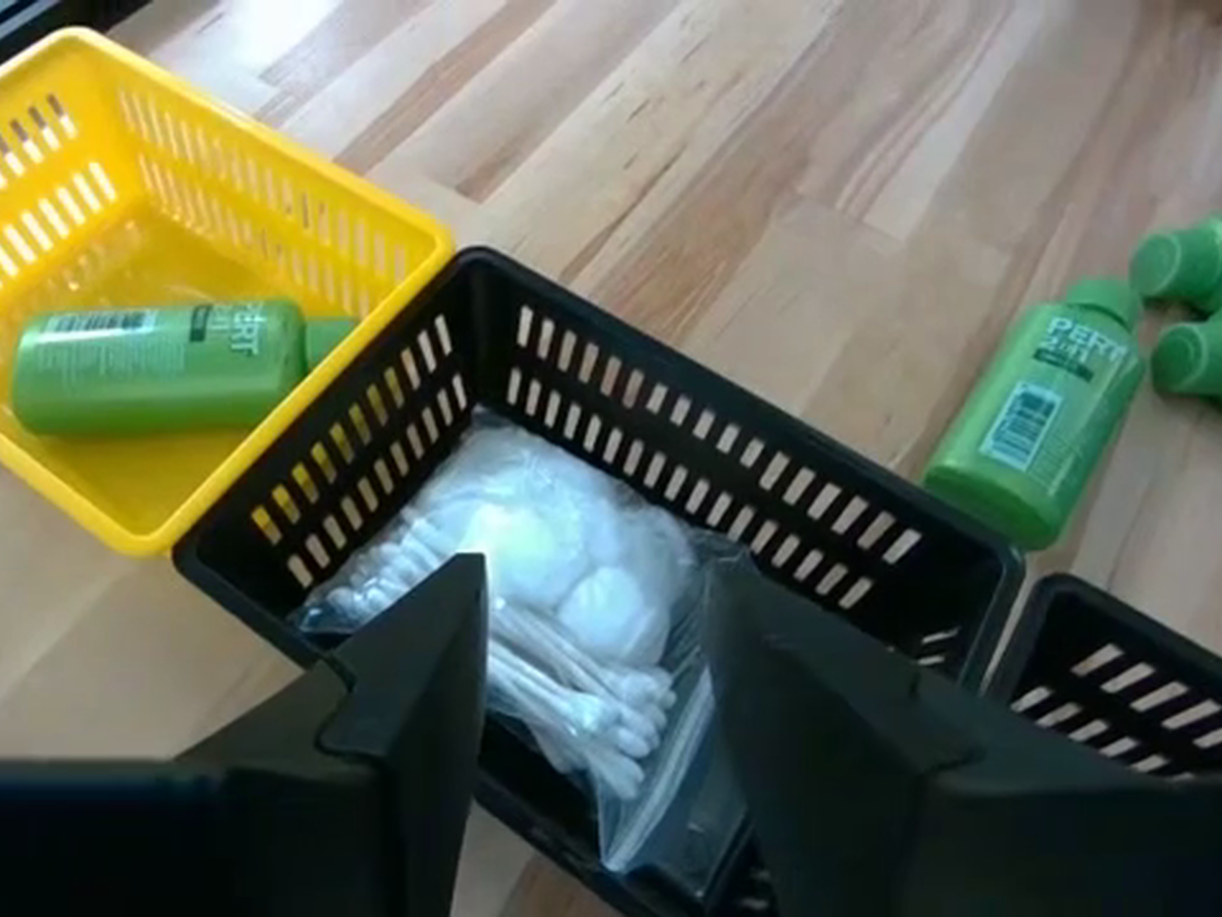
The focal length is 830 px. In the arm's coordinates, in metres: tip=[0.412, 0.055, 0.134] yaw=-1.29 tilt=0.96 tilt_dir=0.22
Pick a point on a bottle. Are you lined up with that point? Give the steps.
Bottle: at (1039, 419)
Where the gripper would land if lowered straight down: (535, 780)
Gap right in the image: about 0.142 m
Gap up in the image: about 0.095 m
Image right, in the arm's axes = (cos(yaw), sin(yaw)) = (cos(-1.29), sin(-1.29)) = (0.277, -0.961)
Image up, in the arm's axes = (-sin(yaw), cos(yaw)) = (0.961, 0.277)
Move = gap right * image right + gap up * image up = 0.142 * (0.277, -0.961) + 0.095 * (0.961, 0.277) = (0.131, -0.110) m
New position = tip + move = (0.412, 0.055) + (0.131, -0.110) = (0.543, -0.055) m
Distance to move = sqrt(0.131^2 + (-0.110)^2) = 0.171 m
Lined up (within 0.02 m)? 0.171 >= 0.02, so no
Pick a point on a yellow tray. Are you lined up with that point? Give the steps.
Yellow tray: at (85, 189)
Where the gripper would land if lowered straight down: (535, 780)
Gap right in the image: about -0.148 m
Gap up in the image: about 0.183 m
Image right, in the arm's axes = (cos(yaw), sin(yaw)) = (cos(-1.29), sin(-1.29)) = (0.277, -0.961)
Image up, in the arm's axes = (-sin(yaw), cos(yaw)) = (0.961, 0.277)
Move = gap right * image right + gap up * image up = -0.148 * (0.277, -0.961) + 0.183 * (0.961, 0.277) = (0.135, 0.193) m
New position = tip + move = (0.412, 0.055) + (0.135, 0.193) = (0.547, 0.248) m
Distance to move = sqrt(0.135^2 + 0.193^2) = 0.236 m
Lined up (within 0.02 m)? 0.236 >= 0.02, so no
